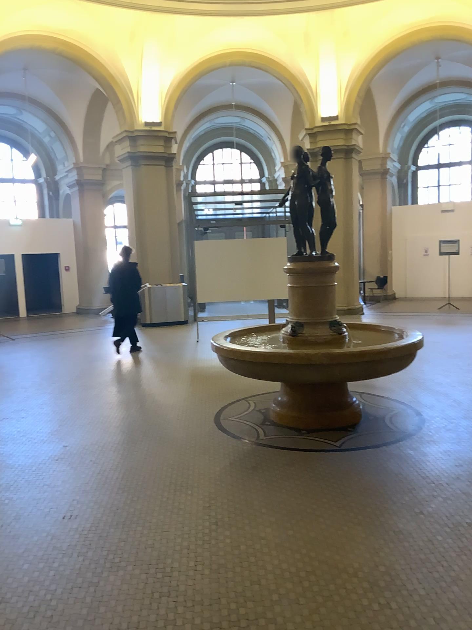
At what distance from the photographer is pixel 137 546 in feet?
9.28

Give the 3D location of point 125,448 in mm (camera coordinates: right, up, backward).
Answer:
(-898, -1145, -4273)

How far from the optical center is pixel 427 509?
3104 mm

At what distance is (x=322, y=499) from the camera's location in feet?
10.8

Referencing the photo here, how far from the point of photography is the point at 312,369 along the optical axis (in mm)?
4035

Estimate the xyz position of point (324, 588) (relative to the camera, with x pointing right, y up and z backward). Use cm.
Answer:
(42, -130, -243)

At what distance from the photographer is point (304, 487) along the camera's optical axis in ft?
11.4

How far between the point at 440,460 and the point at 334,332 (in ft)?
4.74

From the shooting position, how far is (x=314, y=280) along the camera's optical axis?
15.6 feet

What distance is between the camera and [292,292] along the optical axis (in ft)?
16.2

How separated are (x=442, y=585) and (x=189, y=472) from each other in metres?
1.88

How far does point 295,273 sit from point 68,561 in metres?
3.05

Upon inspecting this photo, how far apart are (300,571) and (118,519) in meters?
1.17

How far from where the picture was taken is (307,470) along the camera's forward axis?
3742 mm

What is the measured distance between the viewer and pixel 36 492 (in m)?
3.53

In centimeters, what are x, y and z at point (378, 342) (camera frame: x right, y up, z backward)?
(120, -28, -436)

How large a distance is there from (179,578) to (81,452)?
6.34 feet

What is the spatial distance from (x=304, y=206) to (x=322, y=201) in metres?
0.20
